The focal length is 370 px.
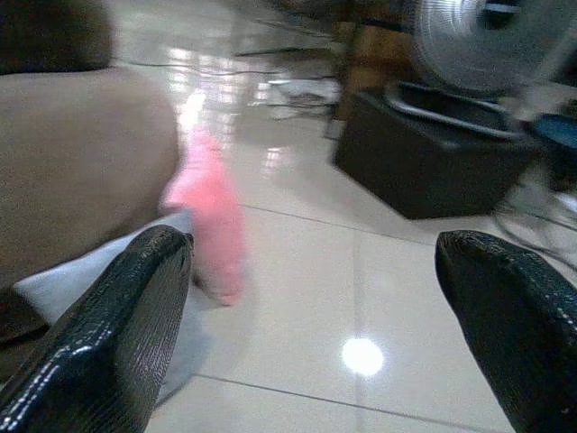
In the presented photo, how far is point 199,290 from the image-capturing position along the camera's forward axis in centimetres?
91.3

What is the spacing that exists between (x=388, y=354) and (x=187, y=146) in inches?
26.49

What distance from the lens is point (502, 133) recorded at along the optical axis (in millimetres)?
1046

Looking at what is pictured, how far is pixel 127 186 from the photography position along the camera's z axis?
0.644 meters

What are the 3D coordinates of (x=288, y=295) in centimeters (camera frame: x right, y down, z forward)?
(-0.1, 21.0, 95.9)

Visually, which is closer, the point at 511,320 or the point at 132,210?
the point at 511,320

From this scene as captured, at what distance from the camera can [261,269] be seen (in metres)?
0.997

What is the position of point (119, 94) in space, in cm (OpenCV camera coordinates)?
(-36.5, -25.9, 79.1)

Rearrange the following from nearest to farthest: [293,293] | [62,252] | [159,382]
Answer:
1. [159,382]
2. [62,252]
3. [293,293]

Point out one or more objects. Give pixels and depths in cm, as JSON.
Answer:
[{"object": "pink pillow", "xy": [213, 212], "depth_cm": 73.3}, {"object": "grey pillow", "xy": [72, 281], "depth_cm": 48.8}]

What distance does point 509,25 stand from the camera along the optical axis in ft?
2.972

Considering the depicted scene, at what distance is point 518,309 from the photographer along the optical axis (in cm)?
6.8

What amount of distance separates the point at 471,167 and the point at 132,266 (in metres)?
1.137

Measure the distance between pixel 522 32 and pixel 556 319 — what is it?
111.7cm

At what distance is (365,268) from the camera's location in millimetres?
1047

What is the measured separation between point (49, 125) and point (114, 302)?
0.750 metres

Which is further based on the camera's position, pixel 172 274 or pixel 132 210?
pixel 132 210

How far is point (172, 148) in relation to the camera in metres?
0.765
